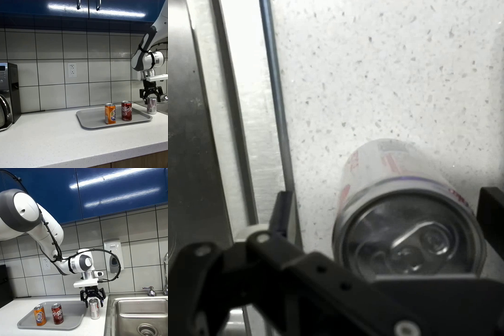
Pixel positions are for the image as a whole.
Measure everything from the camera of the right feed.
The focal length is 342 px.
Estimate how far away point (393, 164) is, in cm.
15.1
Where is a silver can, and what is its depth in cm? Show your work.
Location: (403, 210)
Edge pixels: (337, 211), (468, 205)
Size in the image = √((468 − 337)² + (211 − 205)²) = 131 px
Actual size ≈ 5.0 cm
Depth = focal length × actual size ÷ size in the image = 342 × 5.0 ÷ 131 = 13.1 cm
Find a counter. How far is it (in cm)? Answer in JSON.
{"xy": [394, 83], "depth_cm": 21.6}
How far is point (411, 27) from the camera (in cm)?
21.0
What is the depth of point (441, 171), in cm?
22.3
